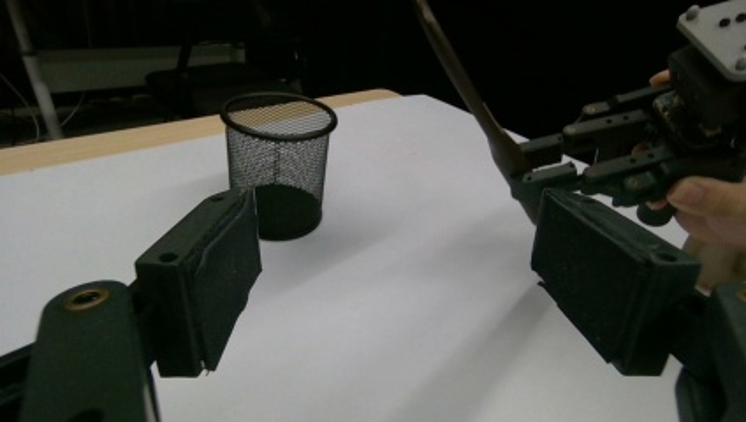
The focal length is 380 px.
Let's figure out how wide the cup is. A rough figure will do. Tell me briefly. 75 mm or so.
Compute the real length of the cup. A rough figure will do. Tell me briefly. That's around 128 mm.
